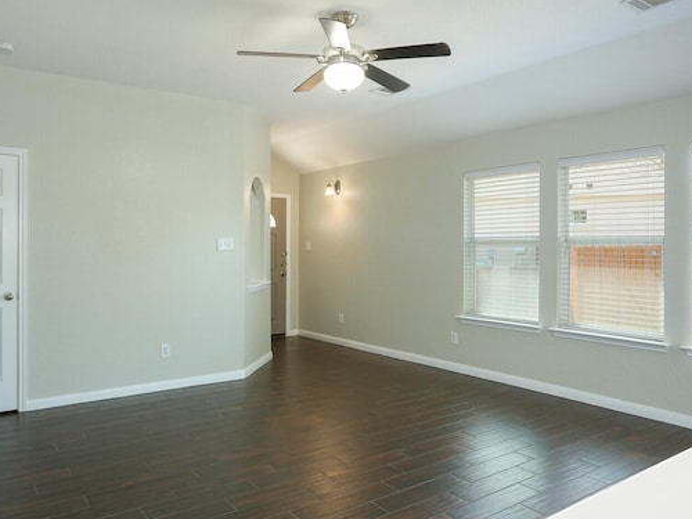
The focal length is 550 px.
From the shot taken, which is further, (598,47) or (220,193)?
(220,193)

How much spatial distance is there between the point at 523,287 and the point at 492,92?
6.24ft

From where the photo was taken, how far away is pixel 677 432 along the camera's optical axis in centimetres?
410

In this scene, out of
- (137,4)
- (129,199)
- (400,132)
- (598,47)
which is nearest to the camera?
(137,4)

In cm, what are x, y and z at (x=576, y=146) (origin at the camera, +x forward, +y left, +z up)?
(491, -203, 100)

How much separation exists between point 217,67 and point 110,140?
125cm

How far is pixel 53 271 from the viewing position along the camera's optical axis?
451cm

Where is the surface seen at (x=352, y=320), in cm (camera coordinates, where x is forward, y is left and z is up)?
(742, -8, -82)

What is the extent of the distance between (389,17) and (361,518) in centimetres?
286

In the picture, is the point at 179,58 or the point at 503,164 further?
the point at 503,164

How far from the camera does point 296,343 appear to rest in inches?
299

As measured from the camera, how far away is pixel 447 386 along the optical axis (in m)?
5.35

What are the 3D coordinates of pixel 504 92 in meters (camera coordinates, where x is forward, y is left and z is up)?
(4.80, -1.37, 1.46)

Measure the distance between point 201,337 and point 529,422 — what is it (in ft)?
9.93

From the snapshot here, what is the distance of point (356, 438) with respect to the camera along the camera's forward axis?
12.8ft

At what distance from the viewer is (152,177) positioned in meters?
4.98

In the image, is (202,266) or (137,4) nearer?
(137,4)

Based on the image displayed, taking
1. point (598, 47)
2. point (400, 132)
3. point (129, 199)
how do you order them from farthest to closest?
point (400, 132) → point (129, 199) → point (598, 47)

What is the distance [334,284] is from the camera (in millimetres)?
7707

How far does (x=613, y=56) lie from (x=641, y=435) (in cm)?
272

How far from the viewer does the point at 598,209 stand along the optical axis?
484cm

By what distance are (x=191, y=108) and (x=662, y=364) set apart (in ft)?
15.1

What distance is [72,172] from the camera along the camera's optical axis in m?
4.57
